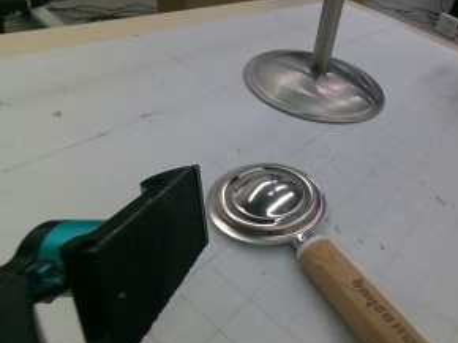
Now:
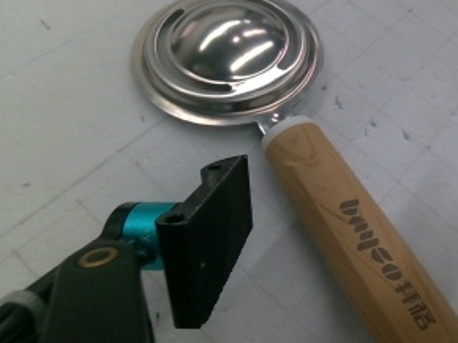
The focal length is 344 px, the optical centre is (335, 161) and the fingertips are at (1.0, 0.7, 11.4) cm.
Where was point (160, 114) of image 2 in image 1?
[227, 239]
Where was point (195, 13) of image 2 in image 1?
[246, 178]
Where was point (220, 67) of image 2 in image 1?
[262, 209]
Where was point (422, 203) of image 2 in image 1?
[398, 288]
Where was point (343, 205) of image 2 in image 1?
[354, 282]
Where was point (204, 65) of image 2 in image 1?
[255, 208]
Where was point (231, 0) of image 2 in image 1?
[266, 170]
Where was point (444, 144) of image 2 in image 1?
[406, 251]
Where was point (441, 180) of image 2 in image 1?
[408, 274]
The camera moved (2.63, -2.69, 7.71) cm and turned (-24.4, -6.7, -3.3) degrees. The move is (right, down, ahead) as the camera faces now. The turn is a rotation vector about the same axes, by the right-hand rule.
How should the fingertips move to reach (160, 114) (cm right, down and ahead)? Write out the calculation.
In image 1: (227, 239)
Lens distortion: small
Corrected for the turn = (227, 239) rotated by (24.4, 6.7, 3.3) degrees = (270, 85)
Disparity in x = 270 - 160 = 110 px
Pixels from centre = 270 - 335 = -65 px
Depth = (focal length · move right - pixels from centre · move ahead) / disparity = (344 · 2.63 - (-65) · 7.71) / 110 = (904.72 - (-501.15)) / 110 = 1405.87 / 110 = 12.8 cm
Right of the camera = (x - centre x) · depth / focal length = (160 - 335) · 12.8 / 344 = -6.5 cm
Down from the camera = (y - centre y) · depth / focal length = (114 - 161) · 12.8 / 344 = -1.7 cm
Offset = (right, down, depth) - fingertips = (-6.5, -1.7, 12.8) - (1.0, 0.7, 11.4) = (-7.5, -2.4, 1.4) cm
Between the fingers? no
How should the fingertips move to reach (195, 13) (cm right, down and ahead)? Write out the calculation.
In image 1: (246, 178)
Lens distortion: small
Corrected for the turn = (246, 178) rotated by (24.4, 6.7, 3.3) degrees = (287, 22)
Disparity in x = 287 - 195 = 92 px
Pixels from centre = 287 - 335 = -48 px
Depth = (focal length · move right - pixels from centre · move ahead) / disparity = (344 · 2.63 - (-48) · 7.71) / 92 = (904.72 - (-370.08)) / 92 = 1274.8 / 92 = 13.9 cm
Right of the camera = (x - centre x) · depth / focal length = (195 - 335) · 13.9 / 344 = -5.7 cm
Down from the camera = (y - centre y) · depth / focal length = (13 - 161) · 13.9 / 344 = -6.0 cm
Offset = (right, down, depth) - fingertips = (-5.7, -6.0, 13.9) - (1.0, 0.7, 11.4) = (-6.7, -6.7, 2.5) cm
Between the fingers? no
